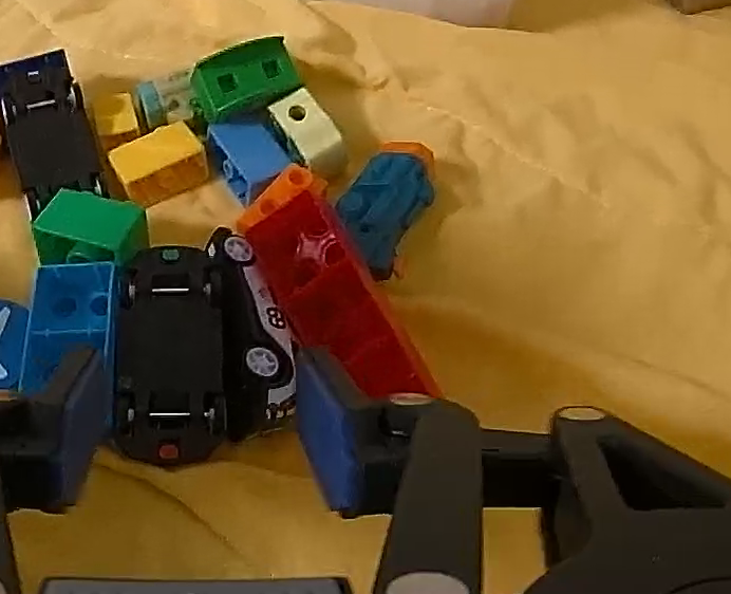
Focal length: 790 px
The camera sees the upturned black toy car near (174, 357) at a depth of 212 millimeters.
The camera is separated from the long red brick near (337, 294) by 214 millimeters.
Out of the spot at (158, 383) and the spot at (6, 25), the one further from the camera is the spot at (6, 25).
